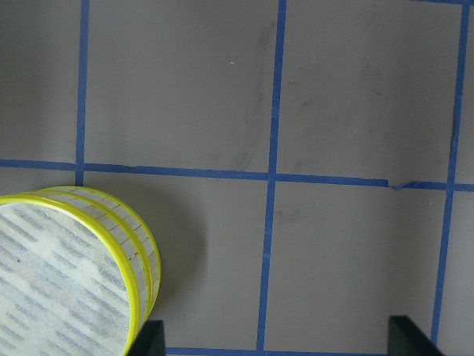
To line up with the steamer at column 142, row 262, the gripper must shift left.
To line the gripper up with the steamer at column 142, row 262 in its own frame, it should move 12.6 cm left and 4.1 cm down.
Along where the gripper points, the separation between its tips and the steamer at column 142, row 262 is 23.6 cm.
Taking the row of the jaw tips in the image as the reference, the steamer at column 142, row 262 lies above it.
